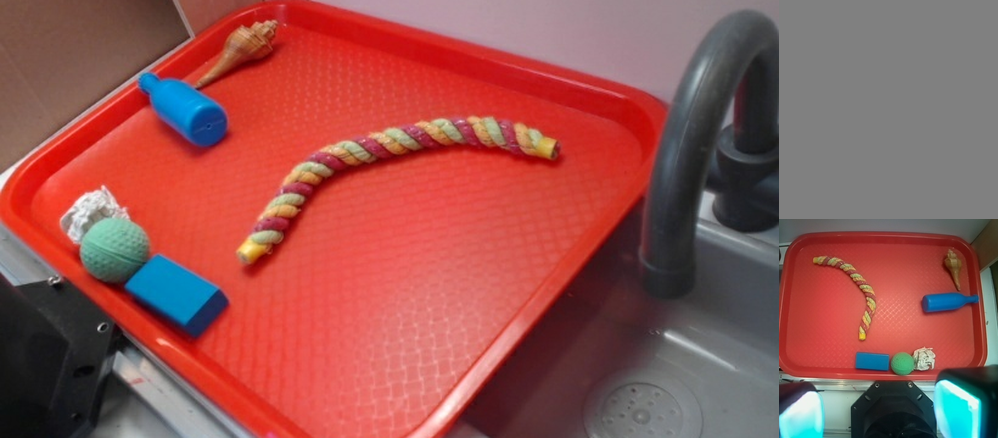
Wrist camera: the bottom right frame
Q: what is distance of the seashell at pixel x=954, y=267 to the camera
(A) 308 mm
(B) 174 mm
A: (A)
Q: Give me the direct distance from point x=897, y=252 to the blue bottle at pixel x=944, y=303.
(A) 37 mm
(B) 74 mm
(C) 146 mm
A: (C)
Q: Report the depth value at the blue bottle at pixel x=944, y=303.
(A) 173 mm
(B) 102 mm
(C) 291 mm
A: (C)
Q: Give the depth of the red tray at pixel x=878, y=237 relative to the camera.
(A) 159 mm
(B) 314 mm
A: (B)
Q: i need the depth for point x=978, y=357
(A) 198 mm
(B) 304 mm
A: (B)
